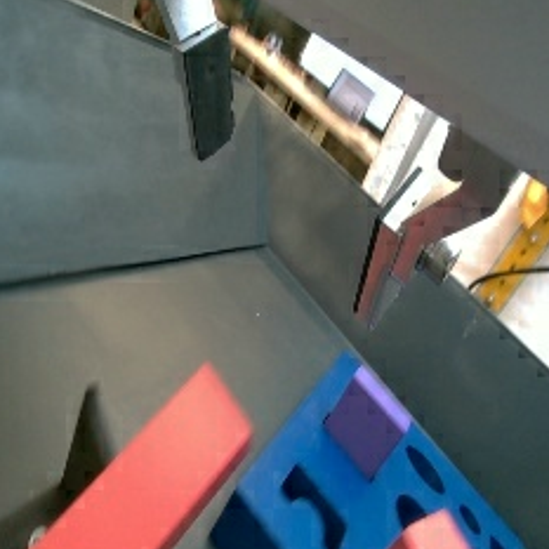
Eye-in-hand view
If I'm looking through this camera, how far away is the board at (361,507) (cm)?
29.1cm.
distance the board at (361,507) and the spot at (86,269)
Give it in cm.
30.6cm.
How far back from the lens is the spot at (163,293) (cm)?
41.4cm.
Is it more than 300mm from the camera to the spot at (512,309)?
Yes.
